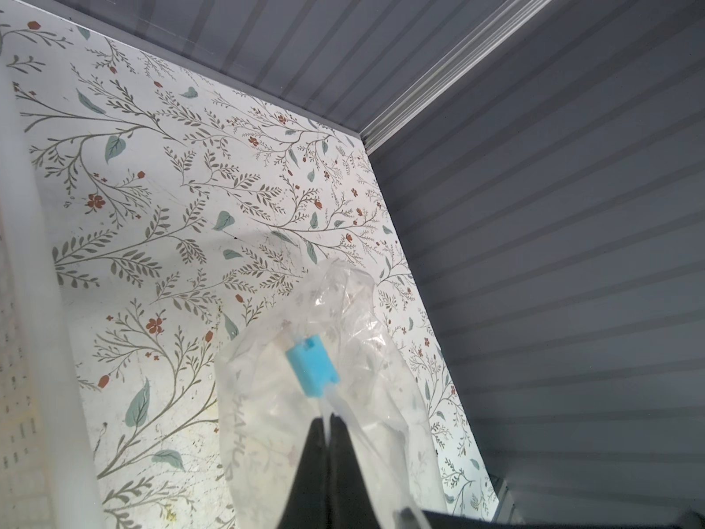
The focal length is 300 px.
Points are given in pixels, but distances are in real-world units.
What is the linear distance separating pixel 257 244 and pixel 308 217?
0.108 metres

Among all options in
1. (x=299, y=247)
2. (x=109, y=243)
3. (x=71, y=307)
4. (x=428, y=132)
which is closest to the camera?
(x=71, y=307)

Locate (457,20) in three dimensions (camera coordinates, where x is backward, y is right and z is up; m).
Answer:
(-0.523, 0.175, 0.388)

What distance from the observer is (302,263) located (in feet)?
1.306

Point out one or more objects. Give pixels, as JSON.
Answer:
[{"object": "light-blue slider", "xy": [311, 364]}]

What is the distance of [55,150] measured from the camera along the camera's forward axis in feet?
0.752

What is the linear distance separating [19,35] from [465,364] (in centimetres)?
75.5

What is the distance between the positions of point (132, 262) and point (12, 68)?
0.182 m

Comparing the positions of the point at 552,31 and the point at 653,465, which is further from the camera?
the point at 552,31

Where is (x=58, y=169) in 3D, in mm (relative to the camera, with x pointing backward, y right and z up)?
(-226, -247, 74)

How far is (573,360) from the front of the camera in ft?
1.705

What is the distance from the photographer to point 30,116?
8.81 inches

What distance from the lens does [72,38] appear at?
27.1 cm

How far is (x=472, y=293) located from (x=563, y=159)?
0.844ft

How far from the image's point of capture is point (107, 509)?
0.183 m

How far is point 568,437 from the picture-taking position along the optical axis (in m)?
0.529

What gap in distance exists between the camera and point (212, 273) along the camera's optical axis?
0.297 m
